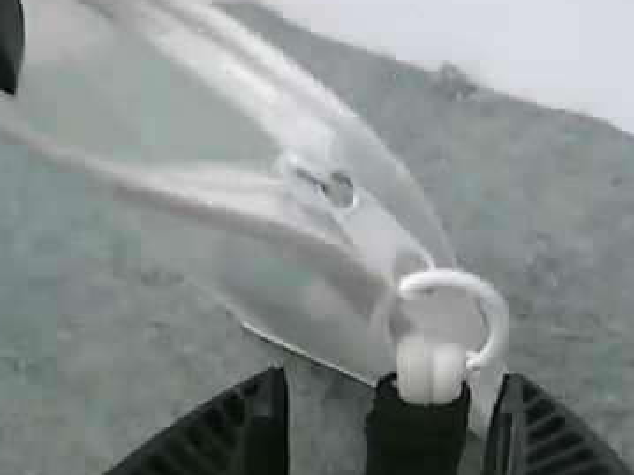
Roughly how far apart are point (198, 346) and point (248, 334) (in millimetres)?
20

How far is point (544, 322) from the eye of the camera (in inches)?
12.15

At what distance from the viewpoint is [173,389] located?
0.297 m

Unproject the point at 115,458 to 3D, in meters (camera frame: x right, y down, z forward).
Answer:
(-0.068, 0.075, 0.275)

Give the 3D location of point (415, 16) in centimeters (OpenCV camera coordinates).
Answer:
(6.4, -14.2, 51.0)

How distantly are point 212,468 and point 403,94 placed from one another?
0.374 m

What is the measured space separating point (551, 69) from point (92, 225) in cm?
27.4

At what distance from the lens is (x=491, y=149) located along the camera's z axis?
1.329 ft

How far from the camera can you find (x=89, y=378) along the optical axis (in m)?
0.304

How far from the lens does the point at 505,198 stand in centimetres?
37.2

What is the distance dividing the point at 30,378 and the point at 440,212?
0.614 ft

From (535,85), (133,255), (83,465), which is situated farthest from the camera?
(535,85)

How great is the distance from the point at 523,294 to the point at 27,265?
21.5cm

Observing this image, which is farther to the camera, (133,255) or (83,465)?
(133,255)

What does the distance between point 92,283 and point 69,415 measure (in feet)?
0.230

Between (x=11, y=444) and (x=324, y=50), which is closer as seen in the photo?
(x=11, y=444)

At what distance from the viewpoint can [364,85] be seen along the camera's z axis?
46.5 centimetres

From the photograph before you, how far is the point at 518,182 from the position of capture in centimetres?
38.0

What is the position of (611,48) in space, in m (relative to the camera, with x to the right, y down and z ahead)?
(0.163, -0.104, 0.433)

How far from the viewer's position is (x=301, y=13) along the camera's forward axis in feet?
1.880

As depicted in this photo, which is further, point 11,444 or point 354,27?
point 354,27

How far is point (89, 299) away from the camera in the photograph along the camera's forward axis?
1.111ft

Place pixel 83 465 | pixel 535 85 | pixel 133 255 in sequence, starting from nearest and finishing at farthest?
pixel 83 465
pixel 133 255
pixel 535 85
